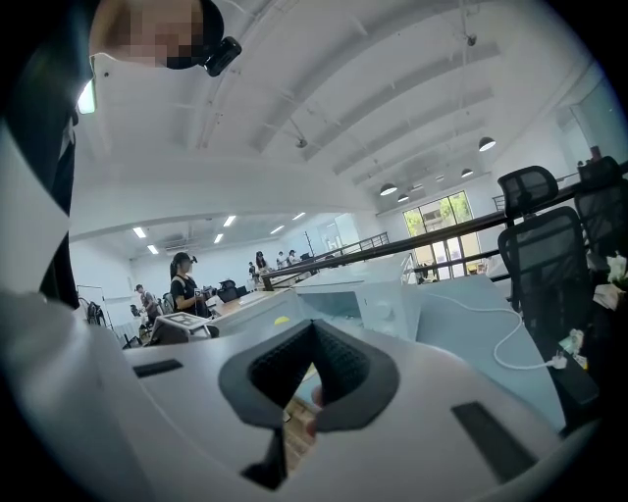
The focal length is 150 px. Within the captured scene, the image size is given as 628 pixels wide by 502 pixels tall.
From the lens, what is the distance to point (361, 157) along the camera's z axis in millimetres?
3902

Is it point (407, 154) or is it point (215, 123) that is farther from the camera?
point (407, 154)

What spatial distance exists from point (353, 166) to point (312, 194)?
1760 mm

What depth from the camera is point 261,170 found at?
290.1 centimetres

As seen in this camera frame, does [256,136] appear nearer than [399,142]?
Yes

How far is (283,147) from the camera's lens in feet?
9.811

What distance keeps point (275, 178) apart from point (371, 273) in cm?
331.2

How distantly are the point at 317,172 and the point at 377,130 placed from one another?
6.704ft

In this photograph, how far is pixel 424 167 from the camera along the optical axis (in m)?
4.325

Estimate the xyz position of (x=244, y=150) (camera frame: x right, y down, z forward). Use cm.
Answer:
(-142.6, -200.1, 256.3)

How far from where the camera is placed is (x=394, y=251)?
918 mm

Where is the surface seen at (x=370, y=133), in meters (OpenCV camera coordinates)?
(1.470, -2.994, 3.191)

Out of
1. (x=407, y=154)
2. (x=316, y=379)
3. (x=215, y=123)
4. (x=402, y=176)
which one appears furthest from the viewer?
(x=402, y=176)

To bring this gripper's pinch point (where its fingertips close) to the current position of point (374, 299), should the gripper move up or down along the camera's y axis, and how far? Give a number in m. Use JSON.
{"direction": "down", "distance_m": 0.083}

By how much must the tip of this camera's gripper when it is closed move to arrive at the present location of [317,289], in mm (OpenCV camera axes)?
(18, 99, 418)

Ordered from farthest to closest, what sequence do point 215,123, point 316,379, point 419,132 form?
point 419,132
point 215,123
point 316,379

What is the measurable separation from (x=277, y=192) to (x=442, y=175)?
19.176 ft

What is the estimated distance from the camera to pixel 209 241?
15.599 ft

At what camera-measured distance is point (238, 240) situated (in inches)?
195.49

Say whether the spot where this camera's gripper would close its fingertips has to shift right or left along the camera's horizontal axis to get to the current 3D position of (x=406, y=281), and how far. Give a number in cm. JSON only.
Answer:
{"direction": "right", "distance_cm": 26.1}

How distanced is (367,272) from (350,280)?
0.083m

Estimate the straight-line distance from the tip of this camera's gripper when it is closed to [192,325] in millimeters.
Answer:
184

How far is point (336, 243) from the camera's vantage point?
511.9 centimetres

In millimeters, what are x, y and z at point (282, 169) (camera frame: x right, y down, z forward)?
(-780, -1908, 3304)

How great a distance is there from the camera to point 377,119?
2687 millimetres

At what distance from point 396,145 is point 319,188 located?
2745 millimetres

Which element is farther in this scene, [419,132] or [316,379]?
[419,132]
